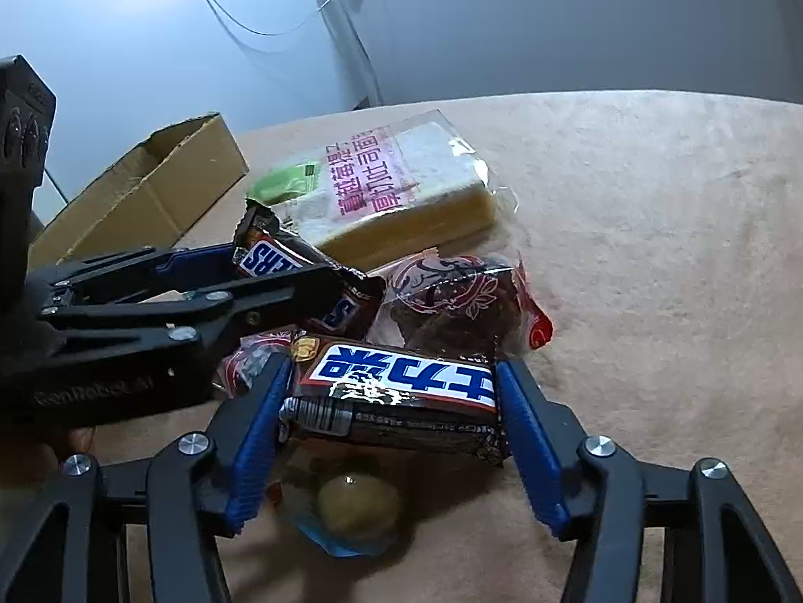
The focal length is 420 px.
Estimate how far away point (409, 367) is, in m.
0.110
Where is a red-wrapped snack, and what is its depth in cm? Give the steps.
Location: (447, 305)
Endpoints: (385, 298), (543, 312)
Apparent span = √((543 - 385)² + (312 - 298)²) = 159 px
Physical span ≈ 5.3 cm
Depth = focal length · physical span / apparent span = 420 · 5.3 / 159 = 14.0 cm
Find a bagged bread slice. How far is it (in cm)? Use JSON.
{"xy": [380, 196], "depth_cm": 19.5}
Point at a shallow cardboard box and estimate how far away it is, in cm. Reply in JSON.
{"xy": [152, 196], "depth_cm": 28.4}
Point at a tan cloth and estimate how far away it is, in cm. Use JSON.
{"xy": [727, 260], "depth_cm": 13.7}
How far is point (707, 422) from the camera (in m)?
0.096
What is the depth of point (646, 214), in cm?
17.4
